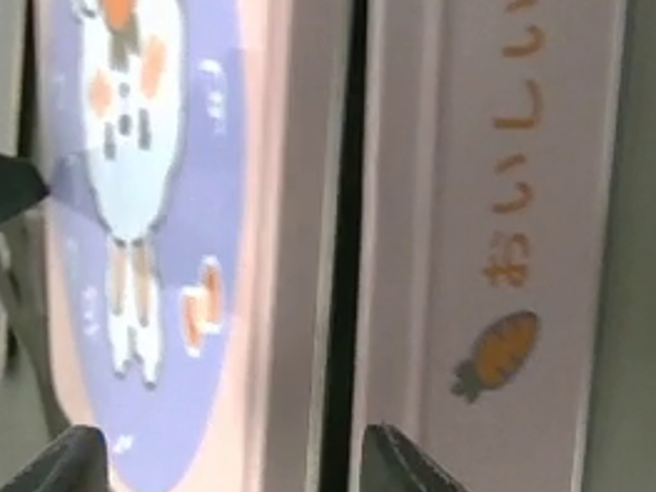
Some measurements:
Q1. How far apart, point to point, are the spot at (475,425) and the spot at (71,151)? I need it in centimetres. Reply in plain English.
A1. Measured in 3D, the distance from the spot at (475,425) to the spot at (71,151) is 15.3 centimetres.

Q2. 40 centimetres — is the spot at (475,425) closer than that to the camera? Reply YES or NO.
A2. YES

Q3. The spot at (280,213) vs the spot at (6,146): is the first one nearer the camera? Reply YES or NO.
A3. YES

Q4. Estimate, in the real 3D scene, the distance from the spot at (612,488) to the spot at (6,146). I need it in centimetres. Reply in plain English.
A4. Measured in 3D, the distance from the spot at (612,488) to the spot at (6,146) is 44.5 centimetres.

Q5. quick q: the spot at (71,151) under 60 centimetres from the cam? Reply YES or NO.
A5. YES

Q6. between the spot at (612,488) and the spot at (278,58) which is further from camera
Reply in plain English.
A6. Of the pair the spot at (612,488) and the spot at (278,58), the one farther out is the spot at (612,488).

Q7. What depth would a depth sensor at the camera report for the spot at (582,488)? I need it in centimetres. Reply in plain English.
A7. The spot at (582,488) is at a depth of 19.9 centimetres.

